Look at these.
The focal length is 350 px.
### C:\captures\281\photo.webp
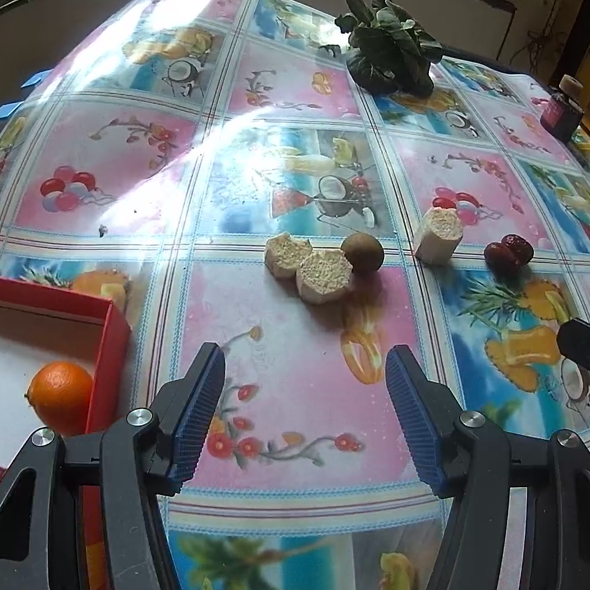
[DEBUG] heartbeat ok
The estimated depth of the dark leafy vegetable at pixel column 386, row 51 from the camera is 32.8 cm.
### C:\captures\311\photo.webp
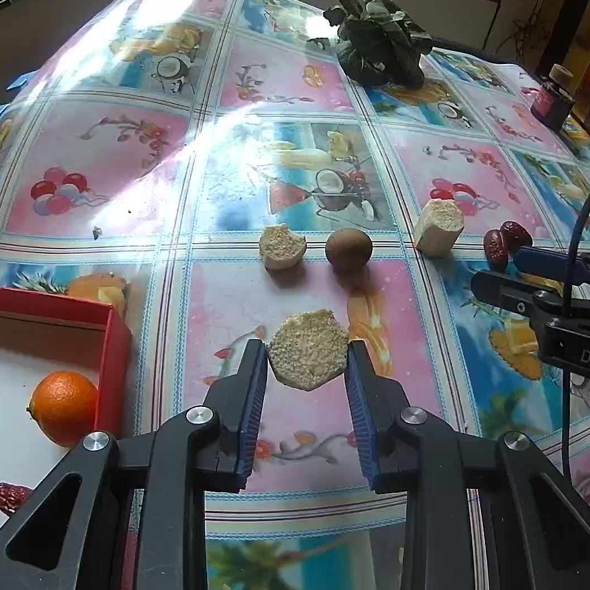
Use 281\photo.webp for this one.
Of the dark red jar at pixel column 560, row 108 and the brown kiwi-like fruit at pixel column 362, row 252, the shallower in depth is the brown kiwi-like fruit.
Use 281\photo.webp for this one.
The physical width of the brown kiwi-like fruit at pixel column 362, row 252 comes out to 2.1 cm.
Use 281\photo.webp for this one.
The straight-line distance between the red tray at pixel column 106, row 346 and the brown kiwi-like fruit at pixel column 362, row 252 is 14.0 cm.
